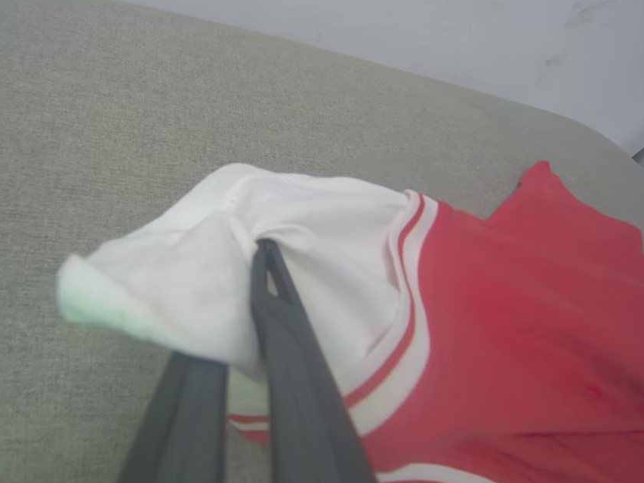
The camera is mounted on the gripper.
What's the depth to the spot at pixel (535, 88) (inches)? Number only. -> 31.7
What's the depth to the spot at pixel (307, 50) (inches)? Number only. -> 15.2
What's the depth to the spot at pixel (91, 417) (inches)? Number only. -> 5.3
